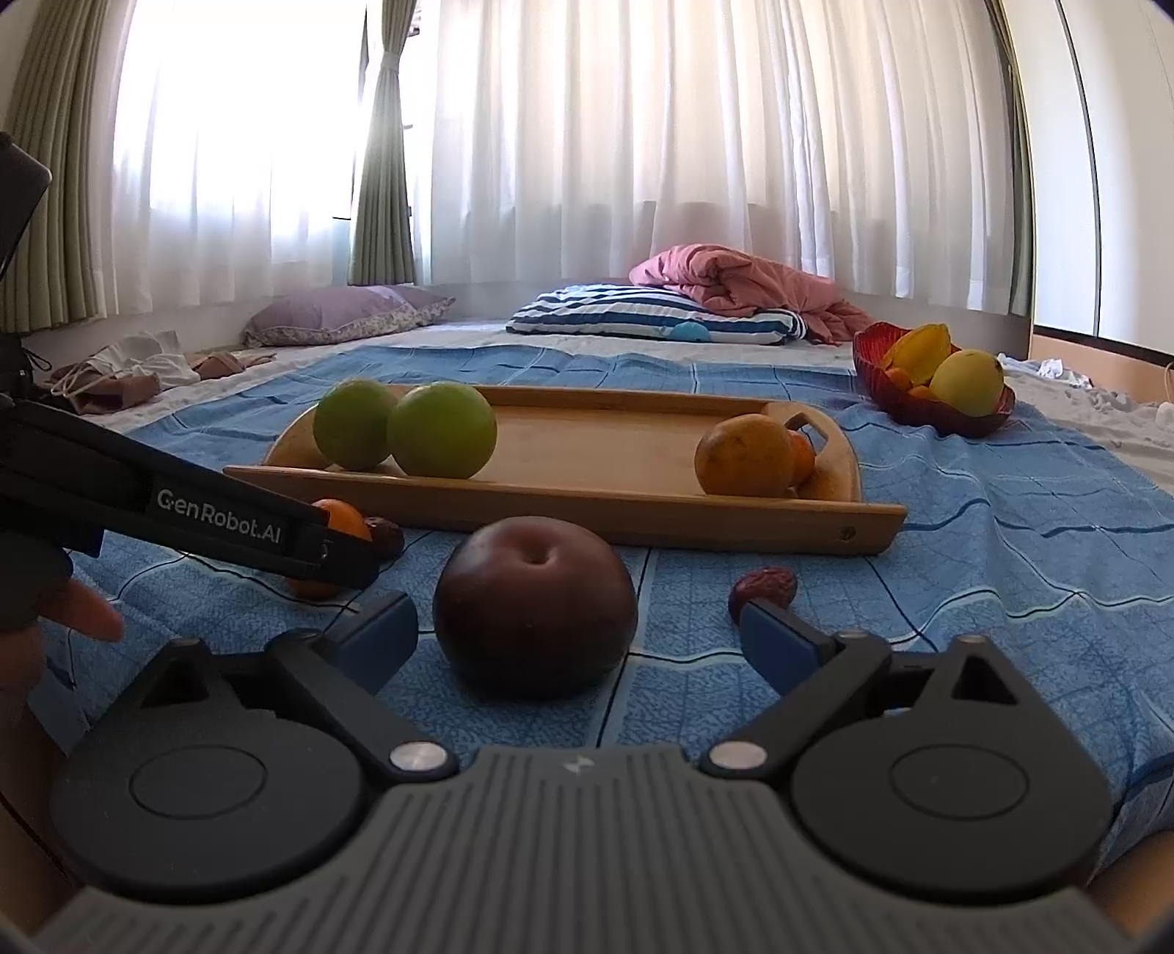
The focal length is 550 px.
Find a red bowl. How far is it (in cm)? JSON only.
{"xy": [870, 346], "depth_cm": 60.0}
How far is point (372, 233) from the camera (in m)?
1.65
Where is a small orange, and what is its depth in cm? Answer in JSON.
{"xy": [808, 452], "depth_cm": 29.3}
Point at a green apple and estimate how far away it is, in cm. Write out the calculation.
Location: (442, 432)
Endpoints: (387, 430), (496, 430)
Apparent size = 496 - 387 = 109 px
Physical size: about 6.1 cm
Distance = focal length * physical size / apparent size = 550 * 6.1 / 109 = 30.8 cm
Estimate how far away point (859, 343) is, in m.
0.60
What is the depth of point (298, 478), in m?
0.27
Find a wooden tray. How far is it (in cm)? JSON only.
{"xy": [605, 461], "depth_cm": 35.4}
